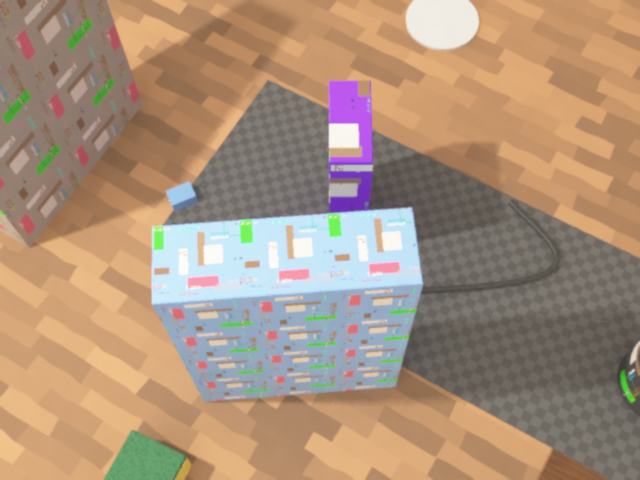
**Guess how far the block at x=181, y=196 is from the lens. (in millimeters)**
895 mm

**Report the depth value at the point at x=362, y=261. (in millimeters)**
587 mm

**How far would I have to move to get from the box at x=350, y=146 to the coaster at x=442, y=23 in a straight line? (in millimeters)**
348 mm

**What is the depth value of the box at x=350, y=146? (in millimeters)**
724 mm

